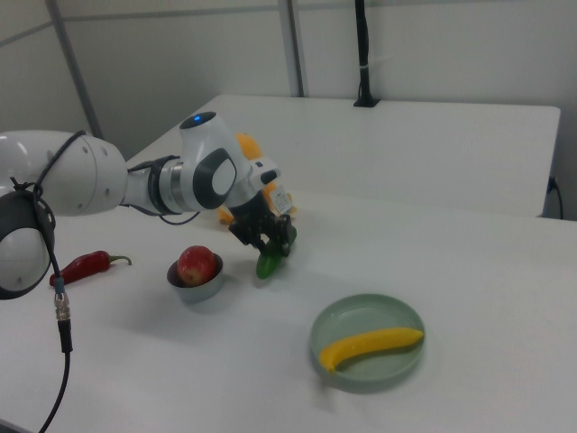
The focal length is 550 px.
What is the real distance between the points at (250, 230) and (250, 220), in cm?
5.1
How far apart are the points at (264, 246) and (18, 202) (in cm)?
63.7
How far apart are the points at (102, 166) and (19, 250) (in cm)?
17.8
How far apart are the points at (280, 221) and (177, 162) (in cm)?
25.3
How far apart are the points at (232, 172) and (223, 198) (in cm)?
4.8
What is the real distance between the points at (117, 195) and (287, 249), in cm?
46.8
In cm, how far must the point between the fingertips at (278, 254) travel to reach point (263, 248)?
3.4
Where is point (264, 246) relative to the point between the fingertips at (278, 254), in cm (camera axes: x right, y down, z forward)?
-2.9, -1.7, 0.4
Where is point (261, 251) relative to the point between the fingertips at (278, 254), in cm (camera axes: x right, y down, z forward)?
-3.6, -0.8, -0.9
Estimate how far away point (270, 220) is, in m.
1.077
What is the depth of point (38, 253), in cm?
57.6
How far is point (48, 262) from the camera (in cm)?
59.8
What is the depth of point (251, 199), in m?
1.046
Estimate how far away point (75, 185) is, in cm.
67.0
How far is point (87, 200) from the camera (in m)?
0.697
